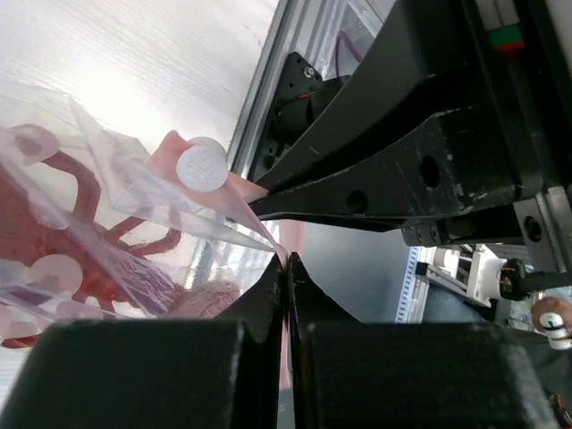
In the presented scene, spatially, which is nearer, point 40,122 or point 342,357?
point 342,357

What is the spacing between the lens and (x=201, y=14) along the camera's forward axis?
397 mm

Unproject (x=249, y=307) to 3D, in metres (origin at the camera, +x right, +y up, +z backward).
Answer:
(-0.010, -0.024, -0.088)

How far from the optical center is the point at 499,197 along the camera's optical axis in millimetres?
77

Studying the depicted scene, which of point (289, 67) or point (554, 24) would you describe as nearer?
point (554, 24)

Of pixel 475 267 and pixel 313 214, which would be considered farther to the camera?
pixel 475 267

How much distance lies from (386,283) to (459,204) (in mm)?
649

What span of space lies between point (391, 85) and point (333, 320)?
62mm

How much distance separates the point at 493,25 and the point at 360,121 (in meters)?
0.04

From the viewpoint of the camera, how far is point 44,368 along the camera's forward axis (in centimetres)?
3.2

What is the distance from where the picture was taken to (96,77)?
0.32 meters

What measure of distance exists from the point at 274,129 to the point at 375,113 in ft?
1.23

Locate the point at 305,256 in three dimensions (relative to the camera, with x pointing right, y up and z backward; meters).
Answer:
(0.027, -0.064, -0.525)

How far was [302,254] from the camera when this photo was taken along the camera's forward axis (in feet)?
1.71

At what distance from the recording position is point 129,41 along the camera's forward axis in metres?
0.34

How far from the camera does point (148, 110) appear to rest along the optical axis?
14.13 inches

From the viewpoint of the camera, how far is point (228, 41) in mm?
424
